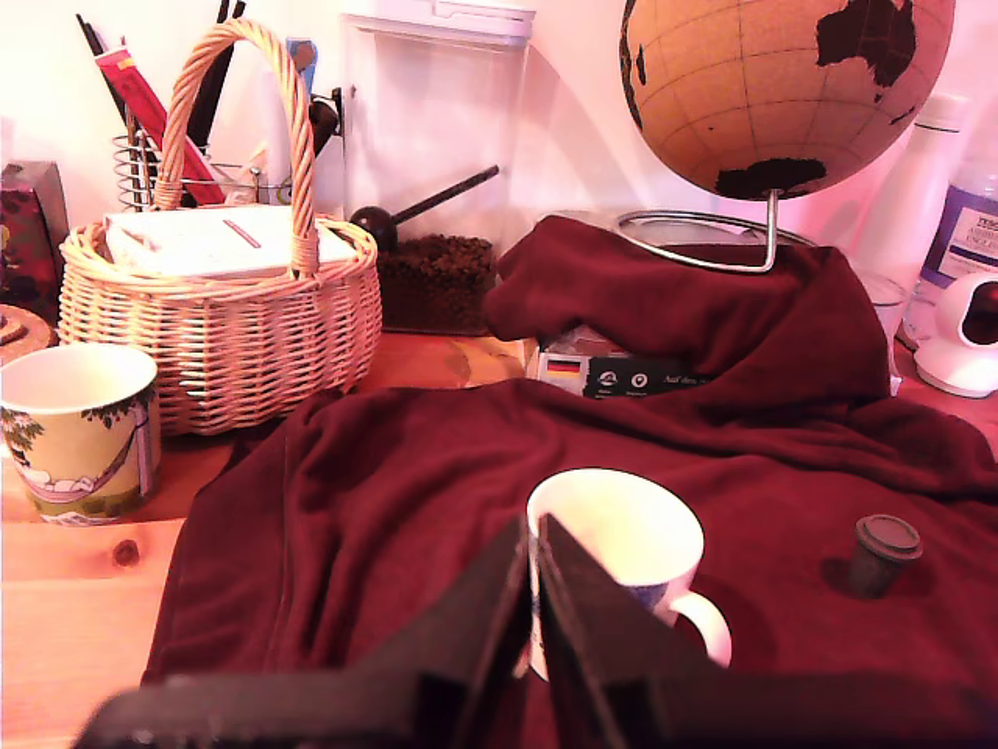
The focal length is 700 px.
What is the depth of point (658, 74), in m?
0.52
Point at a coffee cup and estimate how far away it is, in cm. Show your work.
Pixel: (113, 428)
Edge pixels: (76, 343), (84, 523)
Size in pixels = √((84 − 76)² + (523 − 343)²) = 180 px
True size ≈ 10.6 cm
Depth = focal length × true size ÷ size in pixels = 700 × 10.6 ÷ 180 = 41.2 cm
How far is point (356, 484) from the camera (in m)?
0.45
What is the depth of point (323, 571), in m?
0.37
